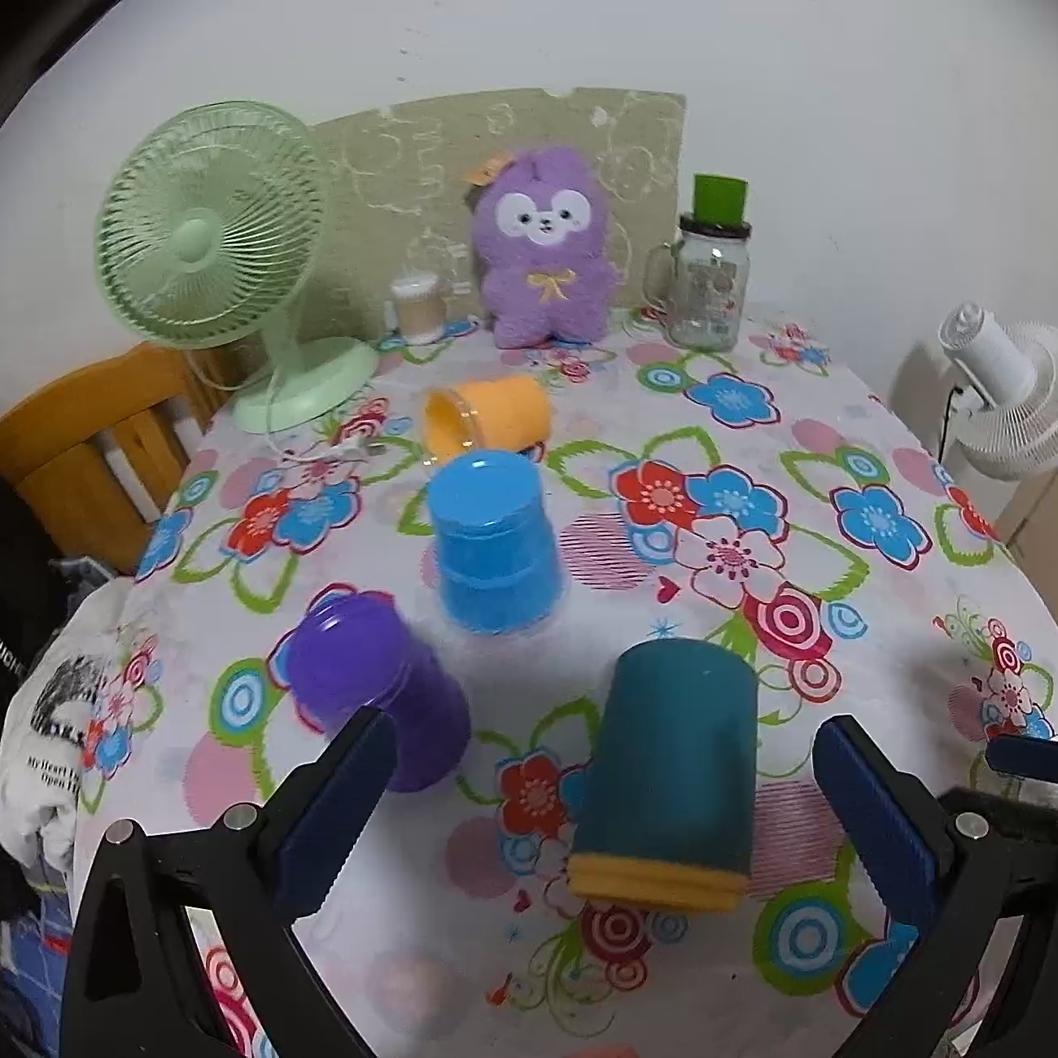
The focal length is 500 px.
In a per-half count of items, which half's total, left or right, does the purple cup located at (x=351, y=655) add to?
Answer: left
Someone meant to say 'the left one' of the white fan located at (x=993, y=431) and the purple cup located at (x=351, y=655), as the camera sees them, but said 'the right one' by mistake. Which did they intend, the white fan located at (x=993, y=431) or the purple cup located at (x=351, y=655)?
Answer: the purple cup
Is the claim 'the purple plush toy located at (x=540, y=218) is nearer the camera than the purple cup located at (x=351, y=655)' true?
Answer: no
If you index the photo as a matrix with rows counted from the top, does the purple cup located at (x=351, y=655) sit in a later row than the orange cup located at (x=504, y=413)?
Answer: yes
If the items were listed from top to bottom as they appear in the image, would the purple plush toy located at (x=540, y=218) come before the purple cup located at (x=351, y=655)?
Answer: yes
